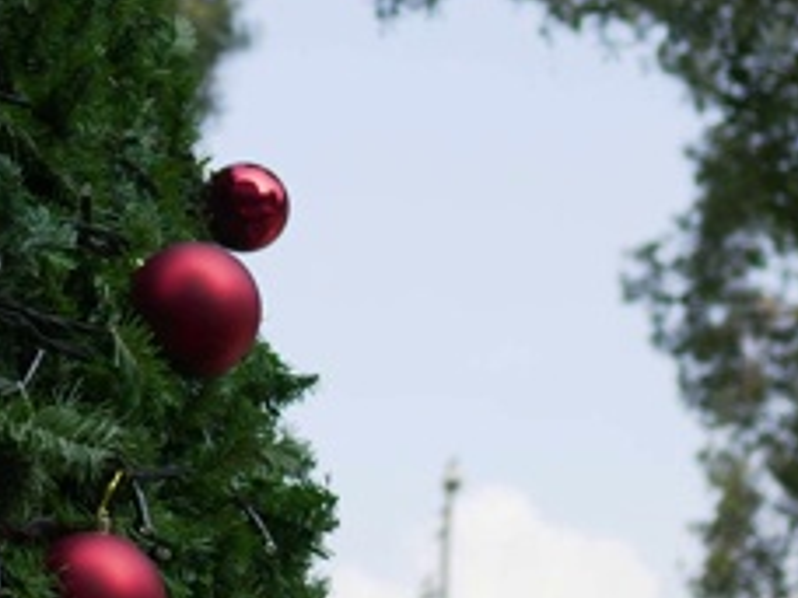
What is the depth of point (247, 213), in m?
3.09
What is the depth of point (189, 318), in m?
2.63
